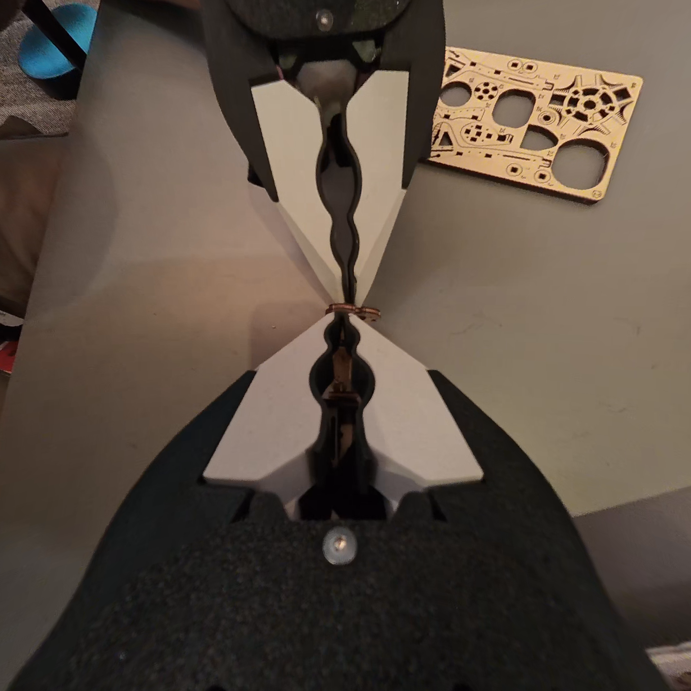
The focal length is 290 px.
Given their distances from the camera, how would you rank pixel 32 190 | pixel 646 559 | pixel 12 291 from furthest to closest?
1. pixel 12 291
2. pixel 32 190
3. pixel 646 559

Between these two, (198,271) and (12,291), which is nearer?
(198,271)

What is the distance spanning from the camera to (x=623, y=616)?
14.0cm

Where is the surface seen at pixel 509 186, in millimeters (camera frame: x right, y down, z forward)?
(106, -103, 187)

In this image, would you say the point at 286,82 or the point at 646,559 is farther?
the point at 646,559

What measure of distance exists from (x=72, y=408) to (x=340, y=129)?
0.242 meters

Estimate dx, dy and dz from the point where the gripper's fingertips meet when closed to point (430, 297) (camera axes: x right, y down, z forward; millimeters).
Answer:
(54, -15, 29)

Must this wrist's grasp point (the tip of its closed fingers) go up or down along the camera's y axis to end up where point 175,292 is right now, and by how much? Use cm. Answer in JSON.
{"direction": "up", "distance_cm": 2.3}

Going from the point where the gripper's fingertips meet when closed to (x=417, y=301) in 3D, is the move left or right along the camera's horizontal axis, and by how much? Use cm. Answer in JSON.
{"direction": "right", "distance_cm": 4.6}

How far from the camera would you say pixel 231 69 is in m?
0.111

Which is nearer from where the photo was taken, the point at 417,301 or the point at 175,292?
the point at 417,301

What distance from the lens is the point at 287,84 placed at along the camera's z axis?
11.4 cm

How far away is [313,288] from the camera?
0.193 metres

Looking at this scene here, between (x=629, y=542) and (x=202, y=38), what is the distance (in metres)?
0.456

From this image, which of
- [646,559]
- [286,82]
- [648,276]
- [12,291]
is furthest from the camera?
[12,291]

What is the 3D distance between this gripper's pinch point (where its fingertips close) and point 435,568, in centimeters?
11.8

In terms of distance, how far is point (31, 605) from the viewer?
0.178 m

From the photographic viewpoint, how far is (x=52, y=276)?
0.727 ft

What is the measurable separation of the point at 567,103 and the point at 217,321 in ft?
0.900

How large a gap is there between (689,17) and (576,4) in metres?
0.069

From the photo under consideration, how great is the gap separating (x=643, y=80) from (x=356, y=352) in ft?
0.884

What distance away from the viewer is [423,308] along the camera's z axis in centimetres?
18.1

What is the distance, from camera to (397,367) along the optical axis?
0.096m

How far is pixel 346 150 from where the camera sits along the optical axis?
0.130m

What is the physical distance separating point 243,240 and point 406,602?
0.704 ft

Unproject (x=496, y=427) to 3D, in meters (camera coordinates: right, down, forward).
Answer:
(0.039, 0.021, 0.076)

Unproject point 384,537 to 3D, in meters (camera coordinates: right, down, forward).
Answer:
(0.007, 0.033, 0.051)
